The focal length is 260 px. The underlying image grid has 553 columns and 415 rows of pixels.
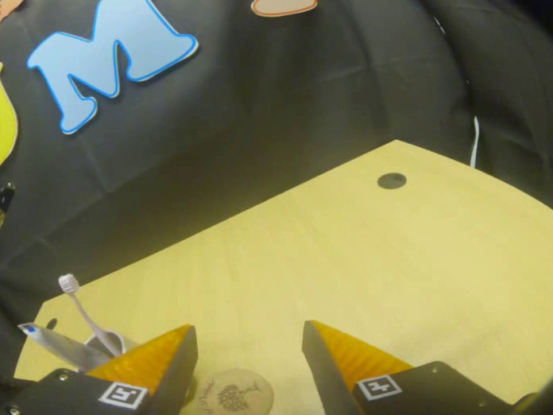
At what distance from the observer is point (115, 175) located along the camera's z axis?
44.9 centimetres

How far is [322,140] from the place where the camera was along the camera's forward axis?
0.502 m

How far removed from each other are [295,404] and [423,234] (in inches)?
10.45

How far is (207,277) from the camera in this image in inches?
15.22

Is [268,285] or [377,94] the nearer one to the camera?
[268,285]

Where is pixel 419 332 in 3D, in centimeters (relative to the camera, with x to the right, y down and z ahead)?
(14.4, 12.6, 19.6)

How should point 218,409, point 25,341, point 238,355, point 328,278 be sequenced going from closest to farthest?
point 218,409
point 238,355
point 328,278
point 25,341

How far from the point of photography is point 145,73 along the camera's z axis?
365 mm

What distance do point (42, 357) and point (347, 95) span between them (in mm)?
933

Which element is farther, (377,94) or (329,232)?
(377,94)

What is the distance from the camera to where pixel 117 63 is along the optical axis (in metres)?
0.342

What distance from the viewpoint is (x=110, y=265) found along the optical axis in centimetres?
53.9

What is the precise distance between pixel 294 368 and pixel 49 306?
76.4cm

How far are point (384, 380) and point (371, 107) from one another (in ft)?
1.775

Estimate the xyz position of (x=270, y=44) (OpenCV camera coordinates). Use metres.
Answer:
(0.005, -0.334, 0.386)

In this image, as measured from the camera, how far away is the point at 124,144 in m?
0.424

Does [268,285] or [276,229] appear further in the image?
[276,229]

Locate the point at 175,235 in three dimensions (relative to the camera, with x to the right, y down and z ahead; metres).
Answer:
(-0.216, 0.066, 0.534)

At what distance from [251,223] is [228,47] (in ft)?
1.216

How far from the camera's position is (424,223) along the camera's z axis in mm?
317

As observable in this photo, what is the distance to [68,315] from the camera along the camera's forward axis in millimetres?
427

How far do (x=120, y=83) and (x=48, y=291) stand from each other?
70.1 centimetres

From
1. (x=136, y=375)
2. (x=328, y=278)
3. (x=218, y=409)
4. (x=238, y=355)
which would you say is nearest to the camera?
(x=136, y=375)
